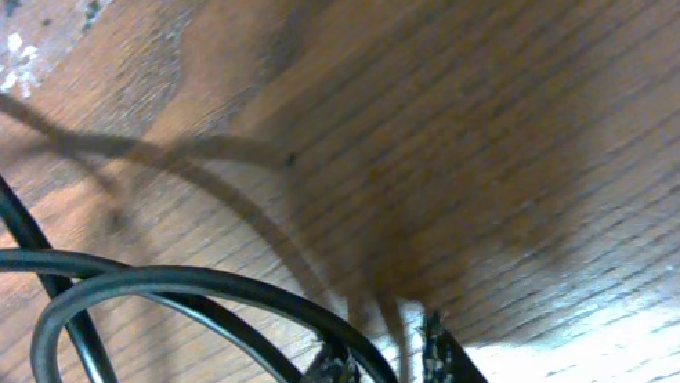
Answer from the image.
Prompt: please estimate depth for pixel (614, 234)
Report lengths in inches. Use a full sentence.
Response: In camera coordinates, pixel (614, 234) has a depth of 3.2 in.

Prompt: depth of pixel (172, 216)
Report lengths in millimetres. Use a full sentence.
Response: The distance between the lens and pixel (172, 216) is 108 mm.

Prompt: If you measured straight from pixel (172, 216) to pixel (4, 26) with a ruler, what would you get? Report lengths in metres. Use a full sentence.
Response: The distance separating pixel (172, 216) and pixel (4, 26) is roughly 0.055 m.

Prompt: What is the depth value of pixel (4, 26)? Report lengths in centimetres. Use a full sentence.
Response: The depth of pixel (4, 26) is 10.5 cm.

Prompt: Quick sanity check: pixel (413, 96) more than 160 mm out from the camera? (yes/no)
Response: No.

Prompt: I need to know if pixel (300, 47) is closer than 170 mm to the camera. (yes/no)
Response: Yes.

